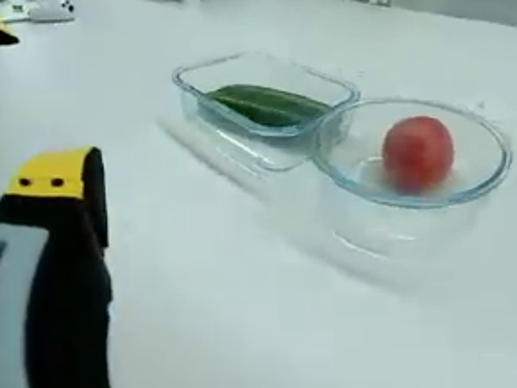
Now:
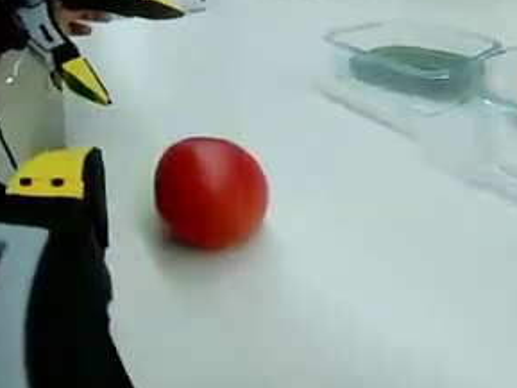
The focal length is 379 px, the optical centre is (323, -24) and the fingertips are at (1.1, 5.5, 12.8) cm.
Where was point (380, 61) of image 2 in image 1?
[223, 112]
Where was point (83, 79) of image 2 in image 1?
out of view
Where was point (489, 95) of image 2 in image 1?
[331, 170]
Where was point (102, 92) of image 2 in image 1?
out of view
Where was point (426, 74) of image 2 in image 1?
[270, 132]
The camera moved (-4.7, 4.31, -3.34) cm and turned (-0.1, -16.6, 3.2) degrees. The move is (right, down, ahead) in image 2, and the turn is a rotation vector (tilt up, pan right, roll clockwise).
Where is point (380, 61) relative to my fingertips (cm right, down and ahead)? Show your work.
In image 1: (223, 112)
Lens distortion: too large to triangulate
Depth by eye ≈ 38.1 cm
Right of the camera ≈ 5.8 cm
Down from the camera ≈ 8.8 cm
From the fingertips = (right, down, depth) - fingertips = (5.8, 8.8, 38.1) - (1.1, 5.5, 12.8) = (4.7, 3.3, 25.3) cm
Is that point where the fingertips would close? no
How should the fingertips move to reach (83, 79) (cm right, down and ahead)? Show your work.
In image 1: out of view, so can't triangulate
Depth by eye ≈ 25.7 cm
Right of the camera ≈ -19.8 cm
Down from the camera ≈ 8.5 cm
From the fingertips = (right, down, depth) - fingertips = (-19.8, 8.5, 25.7) - (1.1, 5.5, 12.8) = (-20.9, 3.0, 12.9) cm
Is that point where the fingertips would close? no
